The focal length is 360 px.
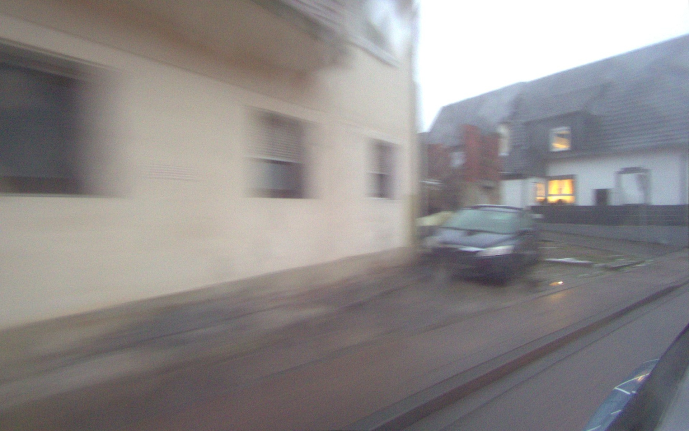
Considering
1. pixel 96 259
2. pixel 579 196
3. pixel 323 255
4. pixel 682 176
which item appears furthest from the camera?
pixel 579 196

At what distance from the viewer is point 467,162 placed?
12.1 meters

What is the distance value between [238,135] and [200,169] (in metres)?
0.69

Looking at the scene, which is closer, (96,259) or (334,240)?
(96,259)

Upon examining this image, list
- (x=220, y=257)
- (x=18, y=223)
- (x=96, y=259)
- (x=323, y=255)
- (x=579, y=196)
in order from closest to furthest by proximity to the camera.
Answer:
(x=18, y=223) → (x=96, y=259) → (x=220, y=257) → (x=323, y=255) → (x=579, y=196)

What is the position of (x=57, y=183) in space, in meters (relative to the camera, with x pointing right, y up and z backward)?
(-2.68, 0.25, -3.38)

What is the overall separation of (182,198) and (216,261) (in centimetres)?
83

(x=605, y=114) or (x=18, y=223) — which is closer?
(x=18, y=223)

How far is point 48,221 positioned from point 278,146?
3.12m

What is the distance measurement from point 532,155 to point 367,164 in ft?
51.2

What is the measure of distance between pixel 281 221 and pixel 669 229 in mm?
17026

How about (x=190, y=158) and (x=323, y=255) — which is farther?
(x=323, y=255)

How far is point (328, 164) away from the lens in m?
6.15

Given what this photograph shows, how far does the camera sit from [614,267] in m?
8.95

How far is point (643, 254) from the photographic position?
1147cm

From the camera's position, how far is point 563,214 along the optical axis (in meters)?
16.7

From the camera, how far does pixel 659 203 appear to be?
15877 mm

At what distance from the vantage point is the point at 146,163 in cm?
377

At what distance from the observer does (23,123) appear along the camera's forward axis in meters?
3.20

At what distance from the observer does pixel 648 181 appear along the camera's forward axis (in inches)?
580

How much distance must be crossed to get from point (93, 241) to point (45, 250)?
0.36m

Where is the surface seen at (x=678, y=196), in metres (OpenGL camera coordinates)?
(14.60, 0.61, -15.35)

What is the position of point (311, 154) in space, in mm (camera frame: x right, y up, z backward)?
(-473, 893, -5865)
